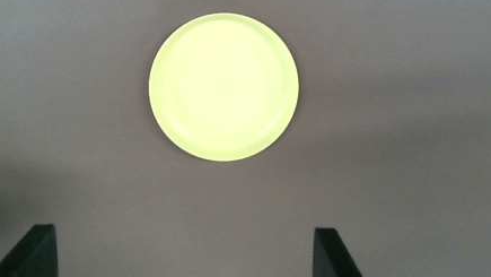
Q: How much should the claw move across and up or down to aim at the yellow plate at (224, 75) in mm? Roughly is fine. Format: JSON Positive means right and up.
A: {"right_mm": 21, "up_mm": 21}
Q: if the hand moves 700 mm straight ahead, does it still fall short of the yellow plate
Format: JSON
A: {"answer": false}
